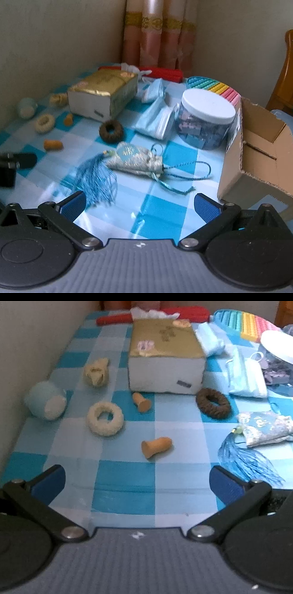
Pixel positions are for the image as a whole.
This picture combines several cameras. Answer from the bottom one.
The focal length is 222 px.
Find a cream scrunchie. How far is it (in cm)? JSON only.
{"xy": [105, 418], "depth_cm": 25.9}
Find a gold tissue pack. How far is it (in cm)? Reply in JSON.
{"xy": [166, 358], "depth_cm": 25.4}
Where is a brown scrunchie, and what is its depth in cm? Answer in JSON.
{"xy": [213, 403], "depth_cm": 27.7}
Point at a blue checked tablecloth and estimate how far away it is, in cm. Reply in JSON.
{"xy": [128, 480], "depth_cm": 20.0}
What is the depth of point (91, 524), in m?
0.167
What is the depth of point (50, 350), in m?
0.330
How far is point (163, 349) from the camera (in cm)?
25.8
